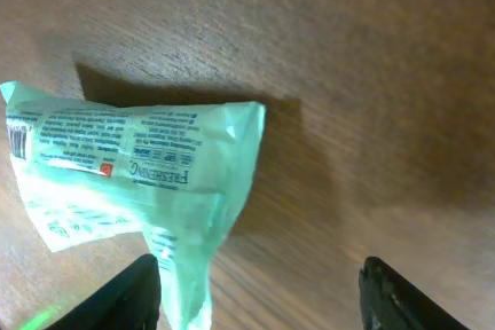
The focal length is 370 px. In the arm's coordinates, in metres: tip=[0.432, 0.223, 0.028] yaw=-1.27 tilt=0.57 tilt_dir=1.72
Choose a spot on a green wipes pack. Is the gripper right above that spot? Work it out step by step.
Green wipes pack: at (136, 169)
Where the gripper would land: (316, 213)
Error right in the picture ≈ -0.053 m
Error up in the picture ≈ 0.013 m
Picture right, in the arm's axes = (cos(yaw), sin(yaw)) = (cos(-1.27), sin(-1.27)) = (0.296, -0.955)
Picture up, in the arm's axes = (-sin(yaw), cos(yaw)) = (0.955, 0.296)
Move = error right × picture right + error up × picture up = -0.053 × (0.296, -0.955) + 0.013 × (0.955, 0.296) = (-0.003, 0.054) m
Goal = tip + move = (0.432, 0.223) + (-0.003, 0.054) = (0.429, 0.277) m
Length of the move = √((-0.003)² + 0.054²) = 0.054 m
Lined up (within 0.02 m)? 0.054 ≥ 0.02, so no
